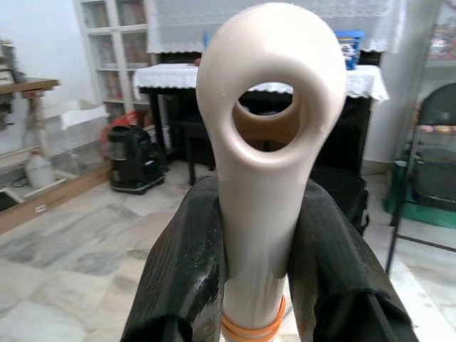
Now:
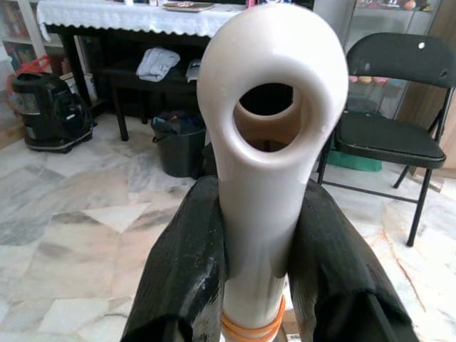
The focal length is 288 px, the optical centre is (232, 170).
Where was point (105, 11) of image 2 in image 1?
[187, 74]
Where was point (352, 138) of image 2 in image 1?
[432, 189]
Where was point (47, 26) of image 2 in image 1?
[140, 88]
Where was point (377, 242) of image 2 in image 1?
out of view
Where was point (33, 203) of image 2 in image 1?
[112, 238]
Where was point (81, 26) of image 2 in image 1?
[167, 87]
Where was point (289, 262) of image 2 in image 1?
on the gripper
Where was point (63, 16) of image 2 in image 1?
[154, 79]
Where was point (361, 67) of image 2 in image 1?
[437, 116]
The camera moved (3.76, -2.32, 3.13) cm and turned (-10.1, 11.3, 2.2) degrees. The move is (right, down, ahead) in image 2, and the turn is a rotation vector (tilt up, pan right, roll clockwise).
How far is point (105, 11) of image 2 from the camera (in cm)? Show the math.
In image 1: (187, 74)
Lens distortion: small
Without the rotation = (187, 74) rotated by (10.1, -11.3, -2.2) degrees = (114, 9)
Shift in x = 114 − 105 = 9 px, too small to triangulate
Depth ≈ 134.0 cm
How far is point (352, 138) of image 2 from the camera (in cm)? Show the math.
In image 1: (432, 189)
Lens distortion: small
Without the rotation = (432, 189) rotated by (10.1, -11.3, -2.2) degrees = (357, 133)
Shift in x = 357 − 352 = 5 px, too small to triangulate
Depth ≈ 104.9 cm
